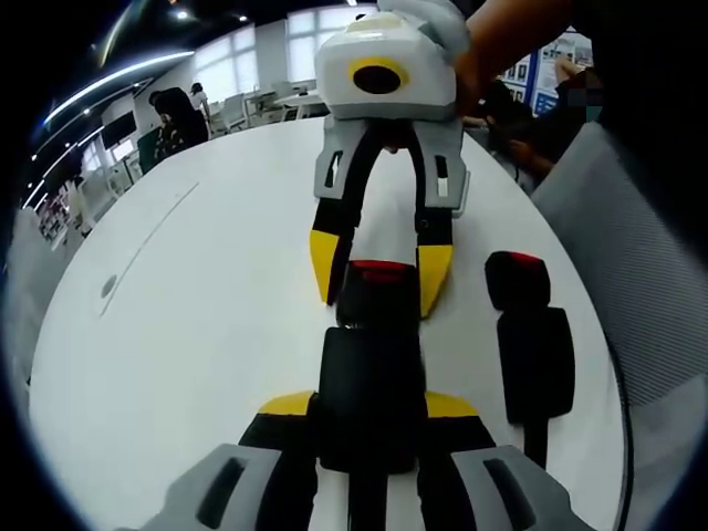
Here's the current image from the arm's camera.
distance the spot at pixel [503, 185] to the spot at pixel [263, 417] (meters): 0.389
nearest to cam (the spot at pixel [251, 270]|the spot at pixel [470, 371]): spot at pixel [470, 371]
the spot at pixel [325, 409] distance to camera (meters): 0.092
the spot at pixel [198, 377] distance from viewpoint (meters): 0.125
